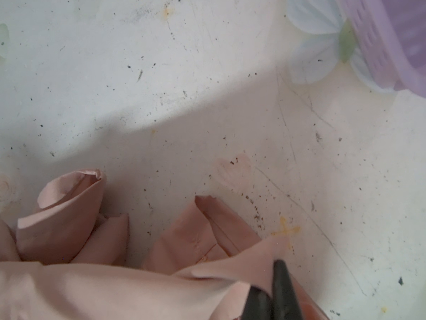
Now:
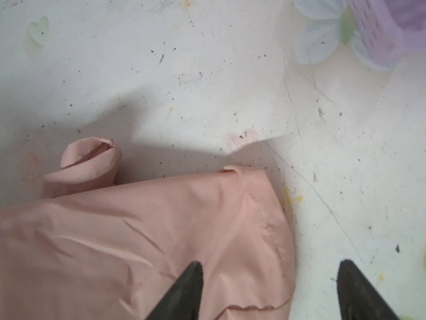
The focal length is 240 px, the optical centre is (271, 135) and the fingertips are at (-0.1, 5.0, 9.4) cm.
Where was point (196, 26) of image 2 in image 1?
[177, 39]
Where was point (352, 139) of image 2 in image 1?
[352, 166]
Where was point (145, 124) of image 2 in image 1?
[125, 148]
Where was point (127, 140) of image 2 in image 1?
[107, 164]
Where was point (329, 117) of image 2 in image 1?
[328, 142]
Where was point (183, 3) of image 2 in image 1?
[162, 12]
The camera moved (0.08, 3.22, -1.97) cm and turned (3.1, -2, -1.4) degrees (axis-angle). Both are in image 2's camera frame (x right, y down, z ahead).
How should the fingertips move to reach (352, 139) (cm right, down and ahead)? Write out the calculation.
Same point in image 1: (352, 166)
Lens distortion: small
With the camera's turn undone = (352, 166) rotated by (-3.1, 2, 1.4) degrees = (361, 182)
Parallax in y = 182 − 139 = 43 px
Pixels from centre = 182 − 135 = 47 px
Depth = (focal length × move down − pixels from centre × move ahead) / parallax = (240 × 3.22 − 47 × (-1.97)) / 43 = (772.8 − (-92.59)) / 43 = 865.39 / 43 = 20.1 cm
Right of the camera = (x − centre x) × depth / focal length = (352 − 271) × 20.1 / 240 = 6.8 cm
Down from the camera = (y − centre y) × depth / focal length = (139 − 135) × 20.1 / 240 = 0.3 cm
From the fingertips = (right, down, depth) − fingertips = (6.8, 0.3, 20.1) − (-0.1, 5.0, 9.4) = (6.9, -4.7, 10.7) cm
Is that point where the fingertips would close? no
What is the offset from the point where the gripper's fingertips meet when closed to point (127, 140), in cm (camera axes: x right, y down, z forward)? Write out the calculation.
Same point in image 1: (107, 164)
Lens distortion: small
With the camera's turn undone = (107, 164) rotated by (-3.1, 2, 1.4) degrees = (117, 173)
Parallax in y = 173 − 140 = 33 px
Pixels from centre = 173 − 135 = 38 px
Depth = (focal length × move down − pixels from centre × move ahead) / parallax = (240 × 3.22 − 38 × (-1.97)) / 33 = (772.8 − (-74.86)) / 33 = 847.66 / 33 = 25.7 cm
Right of the camera = (x − centre x) × depth / focal length = (127 − 271) × 25.7 / 240 = -15.4 cm
Down from the camera = (y − centre y) × depth / focal length = (140 − 135) × 25.7 / 240 = 0.5 cm
From the fingertips = (right, down, depth) − fingertips = (-15.4, 0.5, 25.7) − (-0.1, 5.0, 9.4) = (-15.3, -4.5, 16.3) cm
Is that point where the fingertips would close? no
